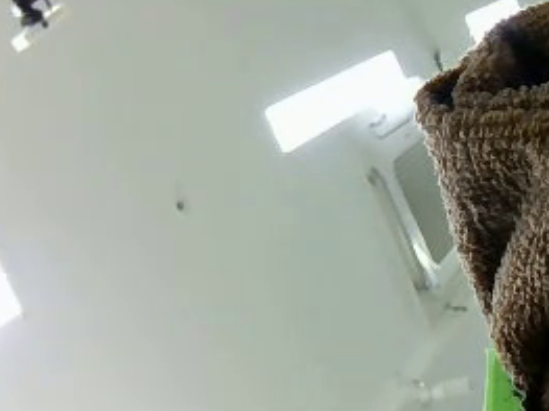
Question: How far does the camera sit from point <326, 372>? Tell me briefly.
Answer: It's 2.54 m away.

Question: Where along the depth axis is point <406, 378>, counting from the camera? Tell me briefly.
Answer: Depth: 2.84 m.

Question: Between point <412, 311> and point <228, 128>, which is at greater depth? Tell me briefly.
Answer: Point <412, 311>.

Question: How far from the camera would you say point <115, 341> is? Tell me briefly.
Answer: Around 1.97 m.

